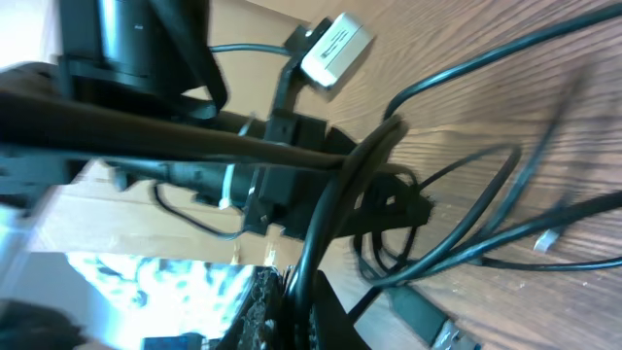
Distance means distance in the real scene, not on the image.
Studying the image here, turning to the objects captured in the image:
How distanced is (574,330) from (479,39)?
26.2 centimetres

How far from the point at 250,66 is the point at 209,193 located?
2.855 feet

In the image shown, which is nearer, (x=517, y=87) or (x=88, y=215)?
(x=517, y=87)

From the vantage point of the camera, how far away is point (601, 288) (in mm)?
192

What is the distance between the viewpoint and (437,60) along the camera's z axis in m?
0.37

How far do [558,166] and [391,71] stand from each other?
296mm

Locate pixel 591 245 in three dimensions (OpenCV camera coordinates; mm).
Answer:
(181, 46, 200)

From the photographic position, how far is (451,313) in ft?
0.98

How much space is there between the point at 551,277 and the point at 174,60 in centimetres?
27.9

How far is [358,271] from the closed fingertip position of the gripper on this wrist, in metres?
0.41

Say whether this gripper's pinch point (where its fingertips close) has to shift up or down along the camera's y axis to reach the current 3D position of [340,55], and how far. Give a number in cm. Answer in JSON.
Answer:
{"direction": "up", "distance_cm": 10.2}

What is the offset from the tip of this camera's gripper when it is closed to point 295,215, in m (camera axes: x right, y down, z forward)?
(-0.006, -0.013, 0.071)

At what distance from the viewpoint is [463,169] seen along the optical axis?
31.2 centimetres

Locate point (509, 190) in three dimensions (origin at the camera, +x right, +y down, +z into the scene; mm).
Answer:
(167, 14, 259)

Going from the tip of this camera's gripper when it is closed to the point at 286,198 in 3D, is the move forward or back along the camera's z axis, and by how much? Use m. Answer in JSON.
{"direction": "forward", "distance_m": 0.062}

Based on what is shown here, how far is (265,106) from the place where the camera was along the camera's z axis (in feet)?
3.28

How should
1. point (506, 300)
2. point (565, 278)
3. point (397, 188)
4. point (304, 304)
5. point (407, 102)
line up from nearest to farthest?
point (304, 304)
point (397, 188)
point (565, 278)
point (506, 300)
point (407, 102)

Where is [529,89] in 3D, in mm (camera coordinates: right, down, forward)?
(182, -69, 257)

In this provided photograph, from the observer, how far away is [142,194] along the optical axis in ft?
2.92

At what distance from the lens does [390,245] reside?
41.0cm

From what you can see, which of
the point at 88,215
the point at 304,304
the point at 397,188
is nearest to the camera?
the point at 304,304

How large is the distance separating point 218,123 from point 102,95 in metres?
0.06

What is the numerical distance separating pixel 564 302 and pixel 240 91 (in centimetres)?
92.0

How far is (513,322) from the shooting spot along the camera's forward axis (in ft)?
0.79

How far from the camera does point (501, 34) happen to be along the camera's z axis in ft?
0.96

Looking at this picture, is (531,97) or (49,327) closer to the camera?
(531,97)
